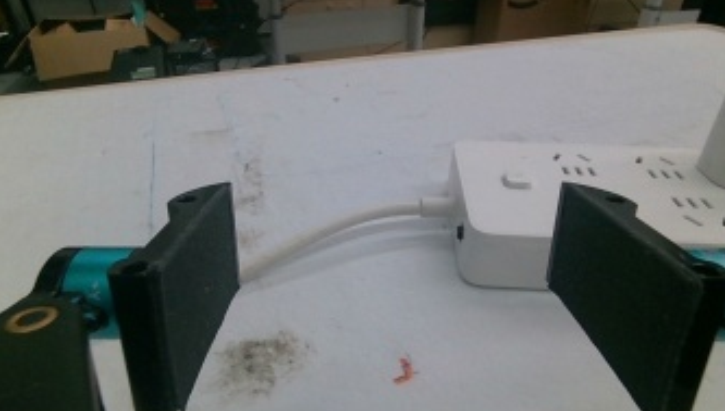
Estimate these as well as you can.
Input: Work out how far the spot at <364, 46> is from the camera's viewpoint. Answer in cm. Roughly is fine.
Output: roughly 215 cm
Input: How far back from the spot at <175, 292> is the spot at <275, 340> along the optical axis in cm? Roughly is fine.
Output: roughly 11 cm
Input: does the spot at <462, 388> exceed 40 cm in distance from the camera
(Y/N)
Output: N
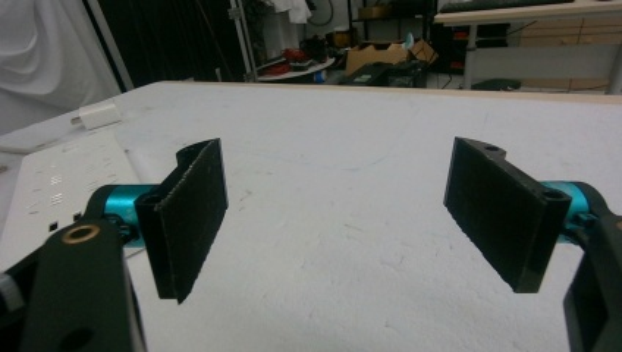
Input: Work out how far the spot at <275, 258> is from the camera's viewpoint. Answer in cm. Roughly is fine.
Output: roughly 20 cm
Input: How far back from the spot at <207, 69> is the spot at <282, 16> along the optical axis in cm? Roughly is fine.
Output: roughly 68 cm
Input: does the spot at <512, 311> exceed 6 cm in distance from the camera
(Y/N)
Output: Y
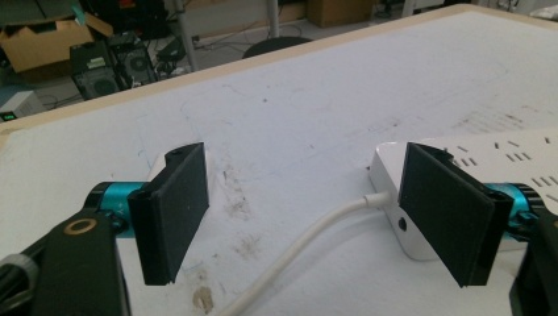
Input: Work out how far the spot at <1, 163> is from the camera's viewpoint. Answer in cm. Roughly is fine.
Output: roughly 28 cm
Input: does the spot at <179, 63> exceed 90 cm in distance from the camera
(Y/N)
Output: Y
